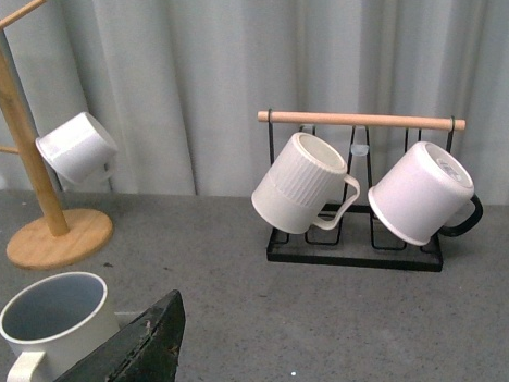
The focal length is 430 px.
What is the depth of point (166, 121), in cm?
63.8
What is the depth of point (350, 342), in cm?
44.7
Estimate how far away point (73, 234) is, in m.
0.60
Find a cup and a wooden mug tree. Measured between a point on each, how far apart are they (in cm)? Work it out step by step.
Cup: at (307, 174), depth: about 47.6 cm
Wooden mug tree: at (62, 237), depth: about 59.1 cm
Difference across the image: about 34.8 cm
Depth difference = 59.1 - 47.6 = 11.5 cm
Total distance = sqrt(difference across the image^2 + depth difference^2) = sqrt(34.8^2 + 11.5^2) = 36.7 cm
